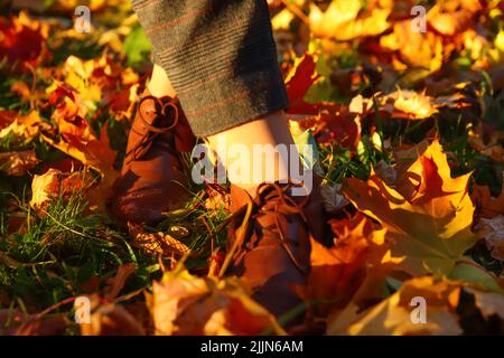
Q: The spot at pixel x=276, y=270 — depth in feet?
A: 4.5ft
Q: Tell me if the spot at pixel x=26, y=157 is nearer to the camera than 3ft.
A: No
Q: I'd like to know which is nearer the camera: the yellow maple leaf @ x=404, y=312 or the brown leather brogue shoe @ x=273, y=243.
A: The yellow maple leaf
